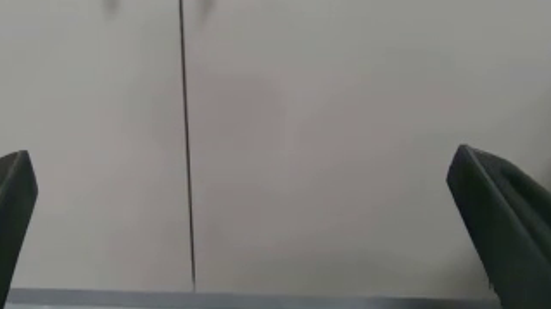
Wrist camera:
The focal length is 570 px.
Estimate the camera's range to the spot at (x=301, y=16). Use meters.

0.50 m or so.

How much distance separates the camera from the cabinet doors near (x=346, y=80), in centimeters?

Estimated at 55 cm.

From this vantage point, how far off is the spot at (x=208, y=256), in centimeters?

Close to 70 cm.

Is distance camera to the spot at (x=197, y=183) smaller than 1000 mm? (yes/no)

Yes.

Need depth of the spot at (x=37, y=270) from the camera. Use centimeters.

I'd estimate 69 cm.

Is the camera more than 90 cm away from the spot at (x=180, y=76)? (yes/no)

No.

